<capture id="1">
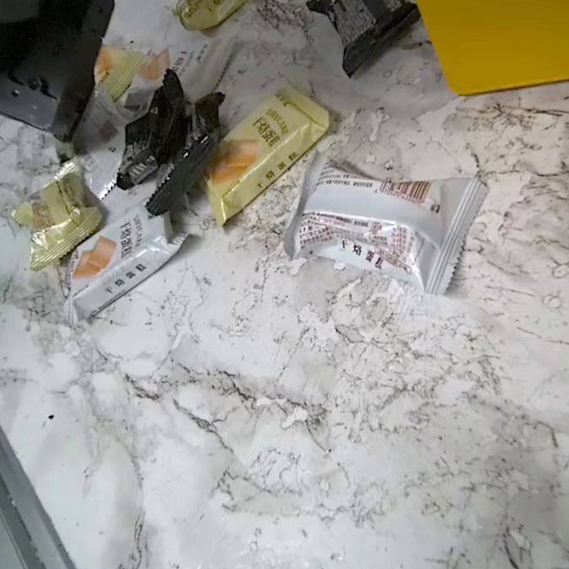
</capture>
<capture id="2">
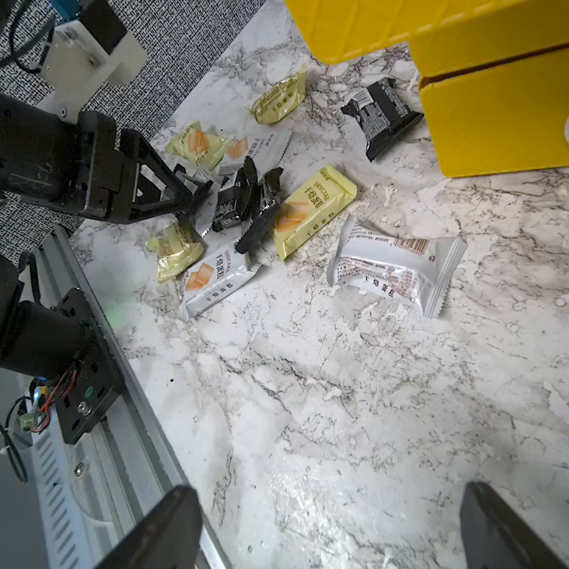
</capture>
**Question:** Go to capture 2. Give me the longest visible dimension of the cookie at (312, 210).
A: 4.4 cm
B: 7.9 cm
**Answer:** B: 7.9 cm

